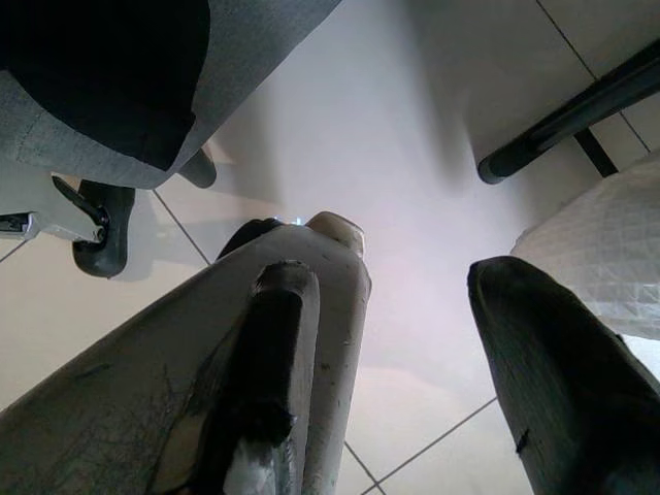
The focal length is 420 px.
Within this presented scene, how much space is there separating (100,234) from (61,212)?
0.11 m

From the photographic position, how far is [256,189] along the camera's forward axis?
611mm

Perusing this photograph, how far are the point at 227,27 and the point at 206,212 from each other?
0.39 meters

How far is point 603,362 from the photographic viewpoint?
0.205 ft

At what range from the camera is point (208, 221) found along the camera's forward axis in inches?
24.18

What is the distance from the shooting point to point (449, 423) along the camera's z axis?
62.6 cm

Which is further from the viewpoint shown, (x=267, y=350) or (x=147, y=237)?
(x=147, y=237)

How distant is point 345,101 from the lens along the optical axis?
0.59 metres

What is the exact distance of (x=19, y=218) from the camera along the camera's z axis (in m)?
0.41

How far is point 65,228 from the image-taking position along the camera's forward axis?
0.50 m

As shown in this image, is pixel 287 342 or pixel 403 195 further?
pixel 403 195

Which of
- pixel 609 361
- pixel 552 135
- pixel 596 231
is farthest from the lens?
pixel 552 135

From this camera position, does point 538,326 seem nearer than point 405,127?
Yes

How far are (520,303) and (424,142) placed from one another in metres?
0.55

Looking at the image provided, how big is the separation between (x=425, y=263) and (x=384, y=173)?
144 mm

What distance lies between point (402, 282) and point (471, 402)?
0.693 feet

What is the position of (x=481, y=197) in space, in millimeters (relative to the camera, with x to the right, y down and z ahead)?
(218, -66, 601)

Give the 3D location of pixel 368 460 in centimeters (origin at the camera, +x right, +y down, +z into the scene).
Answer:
(5.9, 33.4, 63.8)

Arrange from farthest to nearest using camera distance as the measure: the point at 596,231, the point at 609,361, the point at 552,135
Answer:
1. the point at 552,135
2. the point at 596,231
3. the point at 609,361

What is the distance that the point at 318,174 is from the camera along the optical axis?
0.61 m

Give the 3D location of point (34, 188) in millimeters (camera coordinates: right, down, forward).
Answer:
(-297, -55, 416)

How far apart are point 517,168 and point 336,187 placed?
0.851ft

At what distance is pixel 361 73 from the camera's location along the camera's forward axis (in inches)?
23.16
